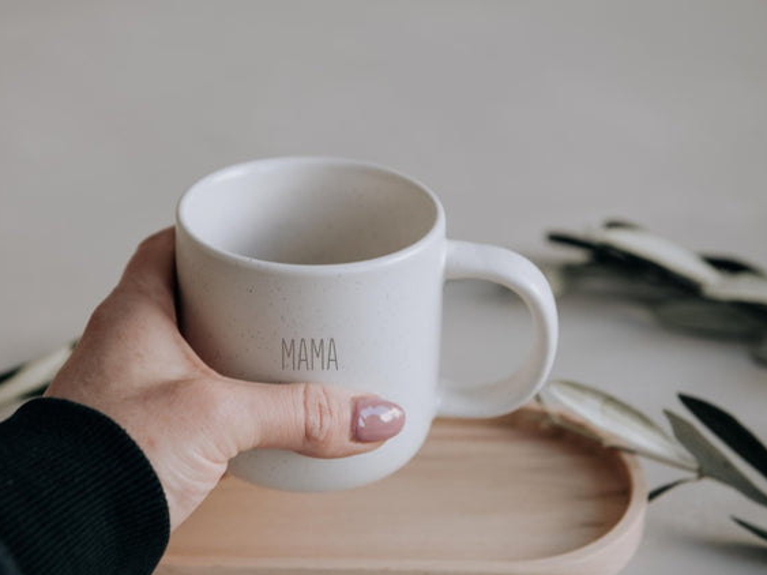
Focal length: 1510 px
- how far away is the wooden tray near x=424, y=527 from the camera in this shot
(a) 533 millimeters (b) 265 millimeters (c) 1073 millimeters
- (a)
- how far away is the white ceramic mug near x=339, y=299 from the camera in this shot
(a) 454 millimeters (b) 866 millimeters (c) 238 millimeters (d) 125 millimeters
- (a)
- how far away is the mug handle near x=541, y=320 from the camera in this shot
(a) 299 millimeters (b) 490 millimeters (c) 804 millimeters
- (b)
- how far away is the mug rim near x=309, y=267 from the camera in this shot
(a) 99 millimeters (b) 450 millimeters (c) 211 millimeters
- (b)
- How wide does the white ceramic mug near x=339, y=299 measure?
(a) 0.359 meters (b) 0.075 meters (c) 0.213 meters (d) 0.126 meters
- (d)
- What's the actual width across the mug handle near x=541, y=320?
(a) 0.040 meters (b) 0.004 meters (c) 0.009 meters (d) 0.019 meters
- (a)
